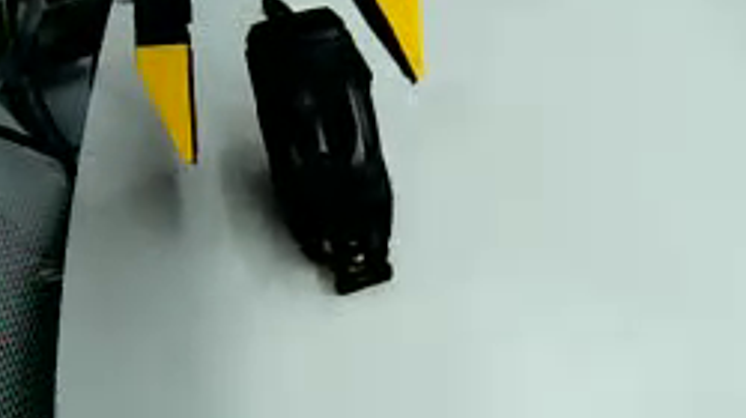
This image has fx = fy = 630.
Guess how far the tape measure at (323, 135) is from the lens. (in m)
The tape measure at (323, 135) lies at roughly 0.238 m from the camera.
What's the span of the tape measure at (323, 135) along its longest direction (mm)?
The longest side of the tape measure at (323, 135) is approximately 116 mm.
